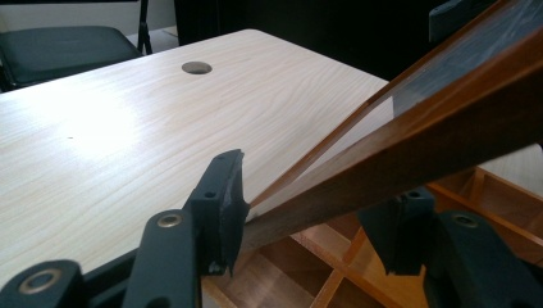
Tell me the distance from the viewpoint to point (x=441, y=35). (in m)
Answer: It's about 0.240 m away.
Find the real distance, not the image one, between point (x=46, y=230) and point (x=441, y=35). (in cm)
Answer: roughly 36.7 cm
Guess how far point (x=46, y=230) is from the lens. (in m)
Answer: Depth: 0.221 m.
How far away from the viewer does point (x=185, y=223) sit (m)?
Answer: The camera is 0.067 m from point (x=185, y=223).
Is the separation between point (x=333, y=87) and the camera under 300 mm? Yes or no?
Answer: No.
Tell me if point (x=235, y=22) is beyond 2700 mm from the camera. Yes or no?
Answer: No.
